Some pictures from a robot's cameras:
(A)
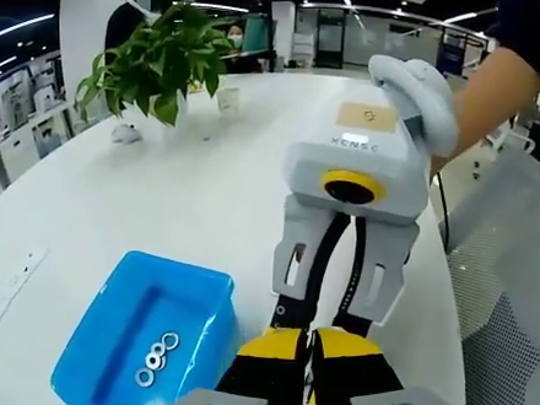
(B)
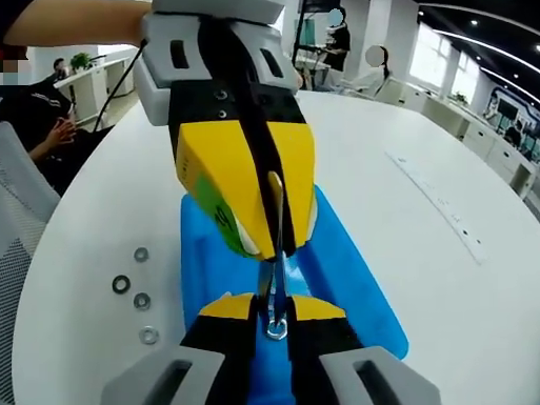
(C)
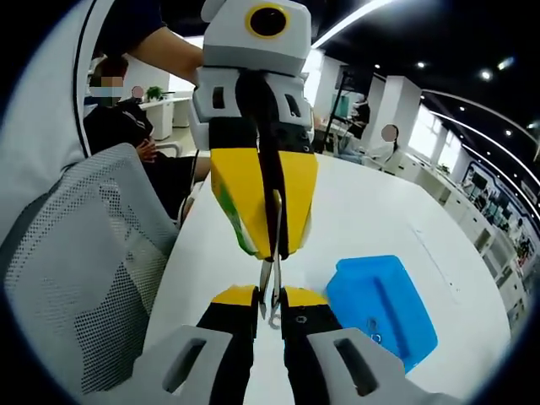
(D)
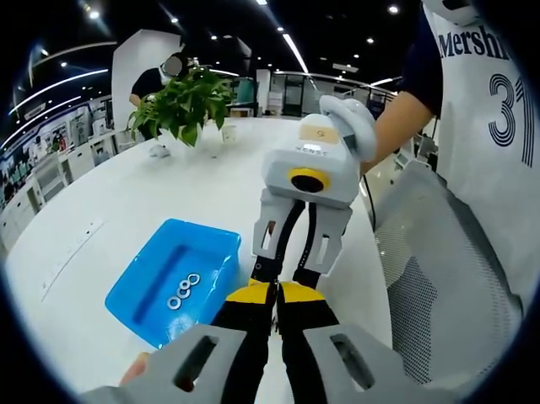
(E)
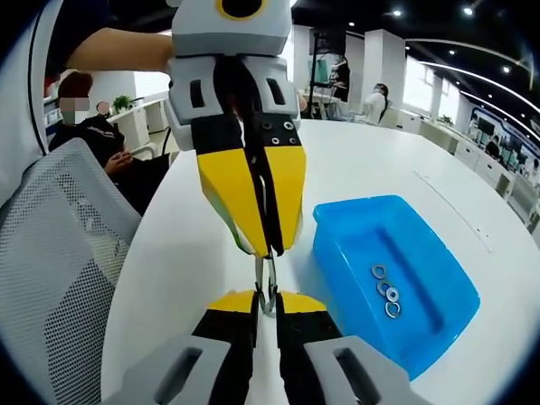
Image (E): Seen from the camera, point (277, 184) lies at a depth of 8.4 cm.
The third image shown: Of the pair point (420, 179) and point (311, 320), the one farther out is point (420, 179).
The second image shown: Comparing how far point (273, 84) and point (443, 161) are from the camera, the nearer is point (273, 84).
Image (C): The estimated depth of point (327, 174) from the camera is 56.8 cm.
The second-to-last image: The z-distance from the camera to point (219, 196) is 39.0 cm.
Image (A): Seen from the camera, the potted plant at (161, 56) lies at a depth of 41.7 cm.
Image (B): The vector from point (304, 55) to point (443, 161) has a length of 193.0 cm.
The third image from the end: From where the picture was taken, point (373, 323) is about 17.6 cm away.
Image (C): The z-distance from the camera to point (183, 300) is 17.0 cm.
